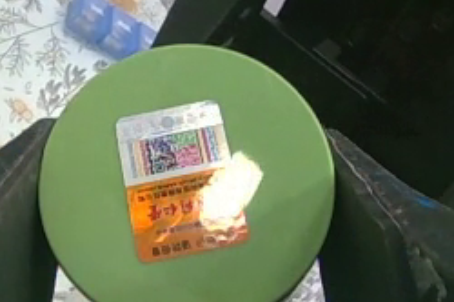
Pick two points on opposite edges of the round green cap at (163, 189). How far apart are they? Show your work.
Real size ≈ 4.8 cm
Endpoints: (40, 189), (333, 189)
Apparent size = 333 - 40 = 293 px
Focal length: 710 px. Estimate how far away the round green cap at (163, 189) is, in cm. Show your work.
Depth = focal length * real size / apparent size = 710 * 4.8 / 293 = 11.6 cm
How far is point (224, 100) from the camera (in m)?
0.121
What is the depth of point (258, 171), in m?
0.117
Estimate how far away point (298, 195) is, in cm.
11.5
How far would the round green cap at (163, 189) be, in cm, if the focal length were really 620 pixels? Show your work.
Depth = focal length * real size / apparent size = 620 * 4.8 / 293 = 10.2 cm
